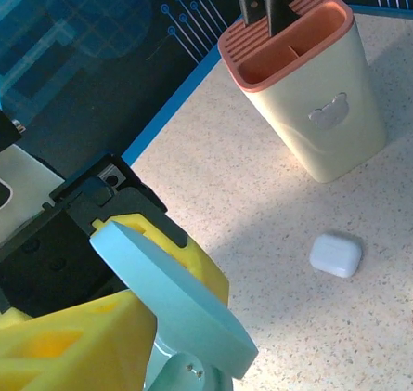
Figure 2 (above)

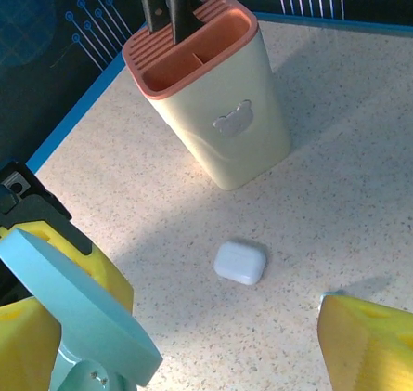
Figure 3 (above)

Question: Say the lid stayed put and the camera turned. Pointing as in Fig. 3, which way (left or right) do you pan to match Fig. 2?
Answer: left

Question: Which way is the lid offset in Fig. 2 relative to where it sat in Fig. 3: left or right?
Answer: right

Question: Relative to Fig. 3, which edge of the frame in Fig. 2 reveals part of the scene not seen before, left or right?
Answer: left

